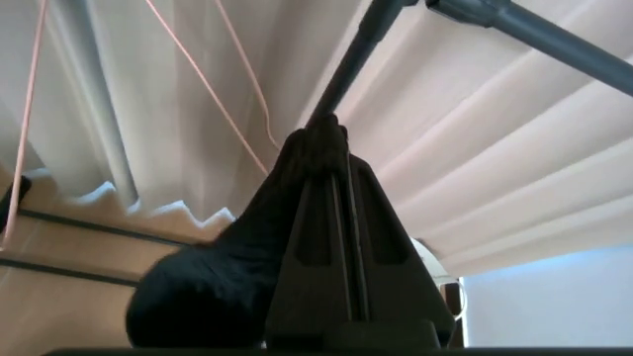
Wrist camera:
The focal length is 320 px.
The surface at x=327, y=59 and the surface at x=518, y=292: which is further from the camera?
The surface at x=518, y=292 is deeper.
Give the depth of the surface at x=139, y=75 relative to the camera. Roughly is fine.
0.62 m or so.
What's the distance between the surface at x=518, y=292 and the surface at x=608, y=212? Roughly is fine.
Approximately 0.50 m.
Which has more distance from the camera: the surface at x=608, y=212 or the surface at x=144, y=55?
The more distant is the surface at x=608, y=212.
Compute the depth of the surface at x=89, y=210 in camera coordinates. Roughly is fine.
Roughly 1.16 m from the viewpoint.
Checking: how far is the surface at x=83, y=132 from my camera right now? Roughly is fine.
Roughly 0.90 m from the viewpoint.
